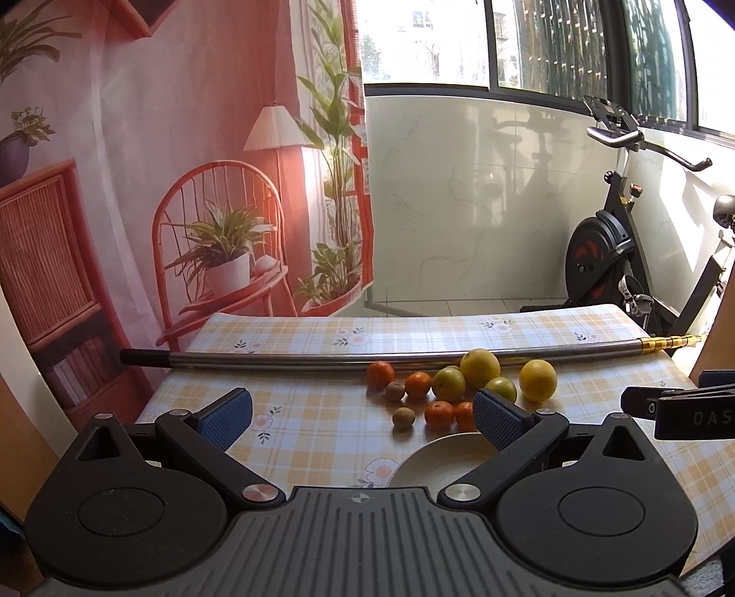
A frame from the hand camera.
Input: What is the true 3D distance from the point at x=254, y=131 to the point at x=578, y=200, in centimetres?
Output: Approximately 146.1 centimetres
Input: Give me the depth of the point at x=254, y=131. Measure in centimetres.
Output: Approximately 75.6 centimetres
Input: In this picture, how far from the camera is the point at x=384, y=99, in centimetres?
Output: Approximately 122.5 centimetres
